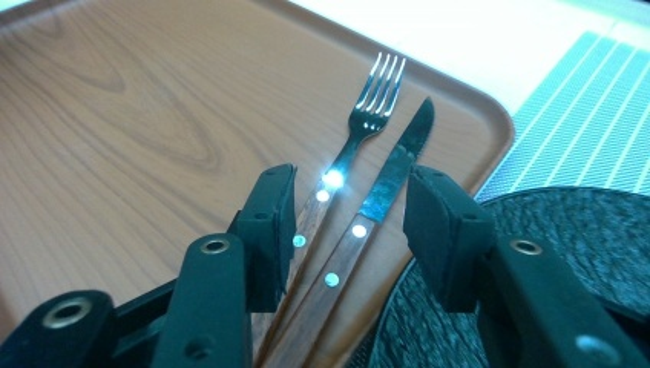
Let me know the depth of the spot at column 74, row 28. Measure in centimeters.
about 28.1 centimetres

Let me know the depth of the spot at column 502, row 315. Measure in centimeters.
about 6.7 centimetres

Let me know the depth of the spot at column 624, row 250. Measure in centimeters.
about 14.5 centimetres

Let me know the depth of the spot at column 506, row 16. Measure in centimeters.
about 28.8 centimetres

